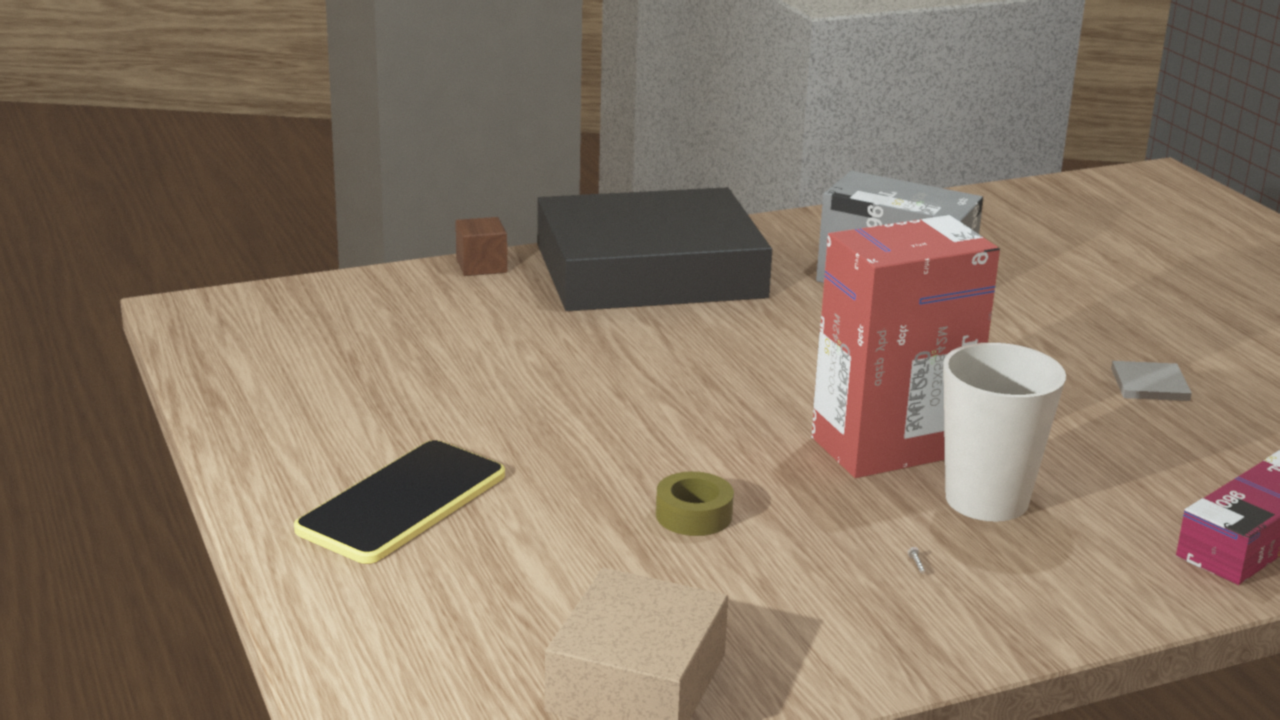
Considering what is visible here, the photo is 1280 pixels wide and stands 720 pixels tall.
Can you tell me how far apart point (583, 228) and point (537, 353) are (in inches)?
6.09

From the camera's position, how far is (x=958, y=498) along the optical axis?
3.887 feet

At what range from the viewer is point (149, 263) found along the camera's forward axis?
349.1 centimetres

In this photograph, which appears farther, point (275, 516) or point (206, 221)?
point (206, 221)

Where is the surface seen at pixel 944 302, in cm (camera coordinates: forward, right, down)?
(119.0, 20.2, -3.8)

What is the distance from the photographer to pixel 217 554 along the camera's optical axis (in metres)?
1.128

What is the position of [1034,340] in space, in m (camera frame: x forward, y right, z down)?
(1.431, 0.315, -0.016)

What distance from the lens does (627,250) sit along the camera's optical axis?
57.24 inches

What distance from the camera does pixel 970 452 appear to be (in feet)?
3.802

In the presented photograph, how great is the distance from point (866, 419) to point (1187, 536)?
21.9 cm

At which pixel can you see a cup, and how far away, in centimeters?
(997,426), 114.0 centimeters

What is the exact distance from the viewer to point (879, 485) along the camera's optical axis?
1.218 meters

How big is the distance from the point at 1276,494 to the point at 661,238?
544mm

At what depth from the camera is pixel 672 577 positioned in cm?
111.0

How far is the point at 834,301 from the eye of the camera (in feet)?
3.975

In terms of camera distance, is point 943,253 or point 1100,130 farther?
point 1100,130

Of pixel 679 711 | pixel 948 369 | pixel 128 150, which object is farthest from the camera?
pixel 128 150

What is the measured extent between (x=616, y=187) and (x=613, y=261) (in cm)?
215.6
